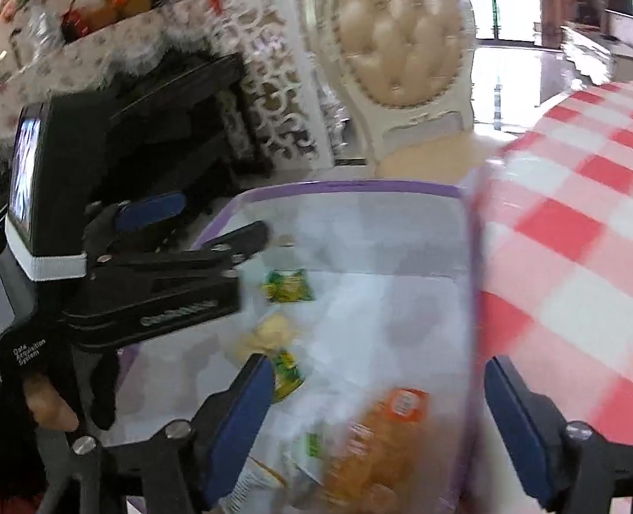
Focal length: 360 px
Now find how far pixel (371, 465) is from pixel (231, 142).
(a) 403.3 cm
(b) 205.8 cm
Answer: (b)
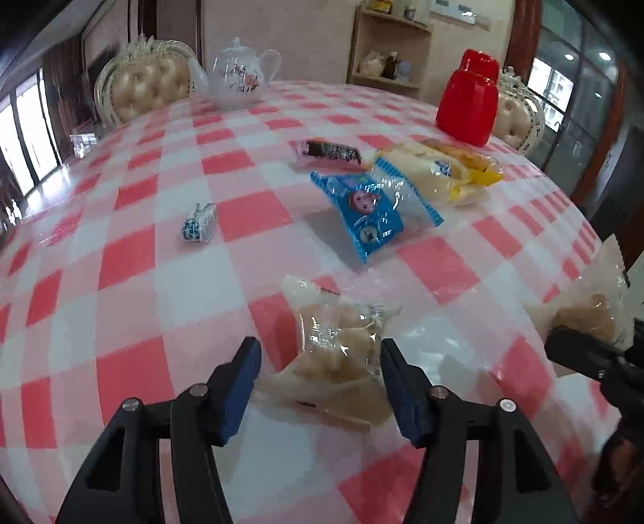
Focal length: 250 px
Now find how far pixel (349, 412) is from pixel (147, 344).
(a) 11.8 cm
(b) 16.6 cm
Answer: (a)
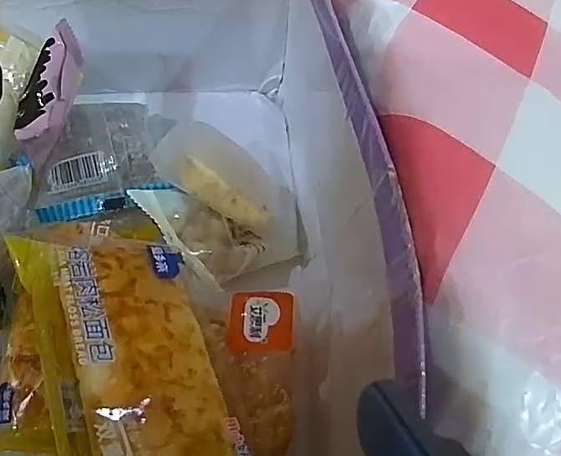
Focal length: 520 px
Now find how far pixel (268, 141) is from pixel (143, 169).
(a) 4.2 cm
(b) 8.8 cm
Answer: (b)
